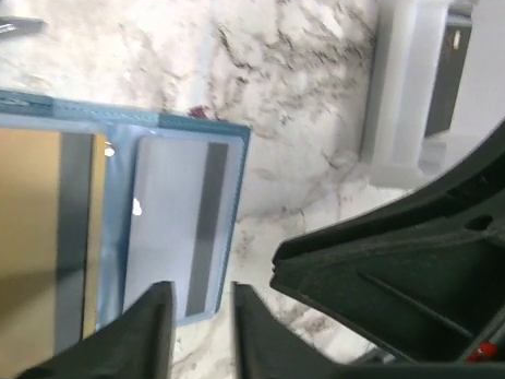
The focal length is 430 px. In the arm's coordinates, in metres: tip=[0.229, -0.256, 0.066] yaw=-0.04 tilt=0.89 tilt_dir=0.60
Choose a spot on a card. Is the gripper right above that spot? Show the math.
Card: pixel (20, 192)
Spot straight below the gripper: (118, 249)
Offset right in the image: about -0.043 m
Offset up in the image: about 0.037 m
Image right, in the arm's axes = (cos(yaw), sin(yaw)) = (cos(-0.04), sin(-0.04)) = (0.999, -0.040)
Image up, in the arm's axes = (-sin(yaw), cos(yaw)) = (0.040, 0.999)
Move = offset right * image right + offset up * image up = -0.043 * (0.999, -0.040) + 0.037 * (0.040, 0.999) = (-0.041, 0.039) m
Target = tip + move = (0.229, -0.256) + (-0.041, 0.039) = (0.188, -0.217) m
Length of the move = sqrt((-0.041)^2 + 0.039^2) = 0.057 m
Lined up (within 0.02 m)? 0.057 >= 0.02, so no
